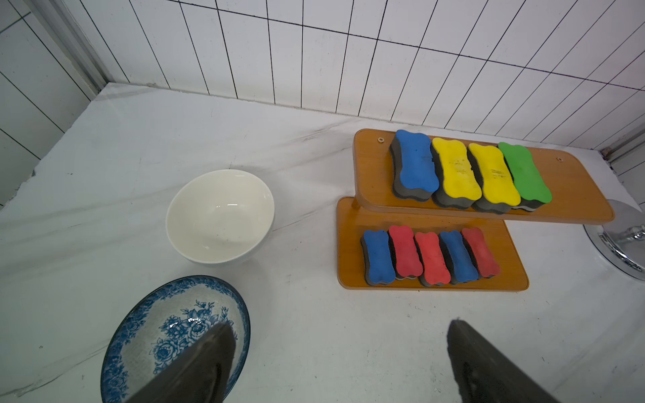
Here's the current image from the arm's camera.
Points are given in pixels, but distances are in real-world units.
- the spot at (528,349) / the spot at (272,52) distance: 58.4 cm
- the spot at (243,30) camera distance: 38.3 cm
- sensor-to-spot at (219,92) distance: 46.6 cm
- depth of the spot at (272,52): 40.9 cm
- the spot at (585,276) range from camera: 37.3 cm
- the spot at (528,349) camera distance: 30.2 cm
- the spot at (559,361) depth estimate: 30.1 cm
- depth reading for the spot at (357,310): 29.4 cm
